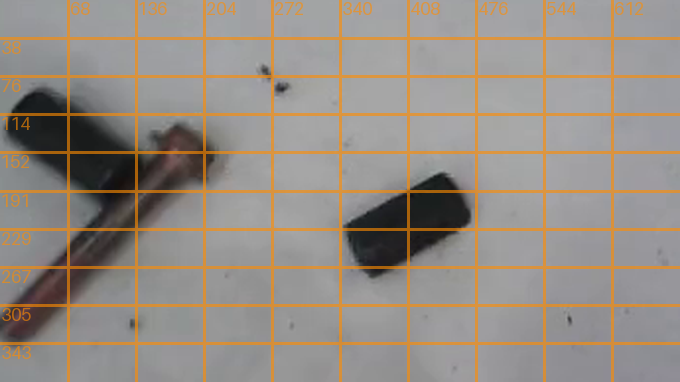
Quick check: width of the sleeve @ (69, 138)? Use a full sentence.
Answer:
The true width of the sleeve @ (69, 138) is 1.9 cm.
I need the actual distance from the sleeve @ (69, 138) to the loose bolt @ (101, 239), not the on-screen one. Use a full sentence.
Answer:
From the sleeve @ (69, 138) to the loose bolt @ (101, 239) it is 2.9 cm.
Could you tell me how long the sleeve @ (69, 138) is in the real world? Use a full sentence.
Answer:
A ruler laid along the sleeve @ (69, 138) would read about 3.6 cm.
